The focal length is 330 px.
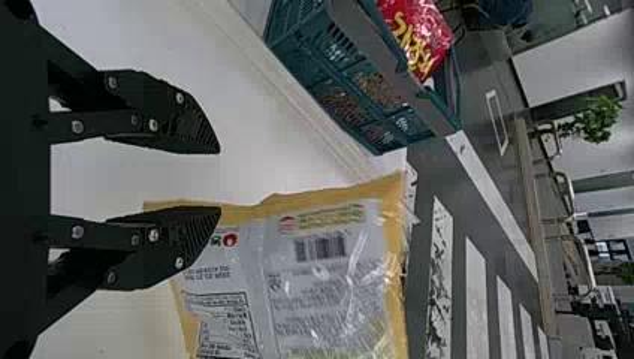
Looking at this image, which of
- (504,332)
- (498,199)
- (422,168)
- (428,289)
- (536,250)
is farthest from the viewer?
(536,250)

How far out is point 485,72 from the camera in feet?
19.570

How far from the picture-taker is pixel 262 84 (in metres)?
0.423

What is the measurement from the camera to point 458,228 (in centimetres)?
307.0

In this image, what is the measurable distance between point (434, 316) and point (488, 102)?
173.28 inches

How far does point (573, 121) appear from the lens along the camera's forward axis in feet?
23.670

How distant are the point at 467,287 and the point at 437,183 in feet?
3.241

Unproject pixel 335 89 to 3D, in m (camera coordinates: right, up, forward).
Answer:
(0.020, 0.129, 0.469)

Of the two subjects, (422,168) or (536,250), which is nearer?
(422,168)

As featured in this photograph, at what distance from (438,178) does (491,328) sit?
5.249 ft

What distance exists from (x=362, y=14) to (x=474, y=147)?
4268mm

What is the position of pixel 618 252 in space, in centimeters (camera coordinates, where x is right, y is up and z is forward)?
(996.6, -249.1, 1084.4)

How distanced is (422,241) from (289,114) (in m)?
2.186

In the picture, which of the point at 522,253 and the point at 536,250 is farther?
the point at 536,250

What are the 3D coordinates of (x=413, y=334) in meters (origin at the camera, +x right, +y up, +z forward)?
(0.575, -0.985, 2.035)

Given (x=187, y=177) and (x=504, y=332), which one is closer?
(x=187, y=177)

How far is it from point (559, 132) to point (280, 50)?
8.862 metres

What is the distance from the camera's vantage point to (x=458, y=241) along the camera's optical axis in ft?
9.812

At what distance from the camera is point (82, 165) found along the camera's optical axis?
0.835 ft

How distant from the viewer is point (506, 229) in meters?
4.526

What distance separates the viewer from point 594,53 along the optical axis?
722.4cm

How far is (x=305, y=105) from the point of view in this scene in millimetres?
449

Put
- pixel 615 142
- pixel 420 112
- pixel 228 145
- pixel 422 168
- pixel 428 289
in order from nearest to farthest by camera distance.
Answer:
pixel 228 145 < pixel 420 112 < pixel 428 289 < pixel 422 168 < pixel 615 142
